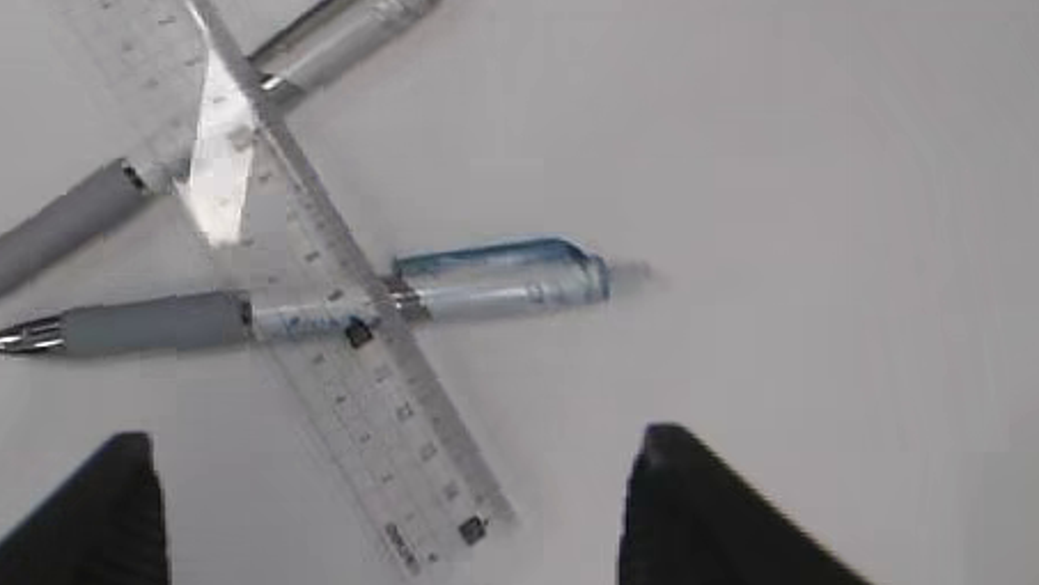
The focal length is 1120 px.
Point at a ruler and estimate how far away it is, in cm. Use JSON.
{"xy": [216, 143], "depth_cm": 26.0}
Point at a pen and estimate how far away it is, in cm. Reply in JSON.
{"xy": [347, 26], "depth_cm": 25.7}
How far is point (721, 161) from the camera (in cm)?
27.8
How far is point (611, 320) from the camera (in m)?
0.272
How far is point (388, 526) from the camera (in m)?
0.252
